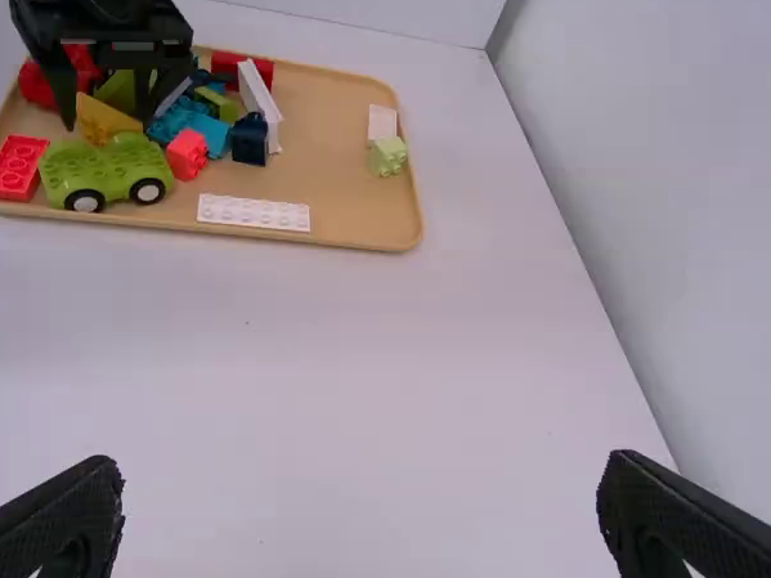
Is the gripper going to be short of the green car at column 85, row 175 even after moving 0.14 metres in the direction it points? Write 1 for yes and 0 for no. 1
fingertips to the yellow block at column 99, row 120, forward component along the approach axis only? Use m. 0.382 metres.
What direction, left or right, puts the gripper in line with the yellow block at column 99, row 120? Left.
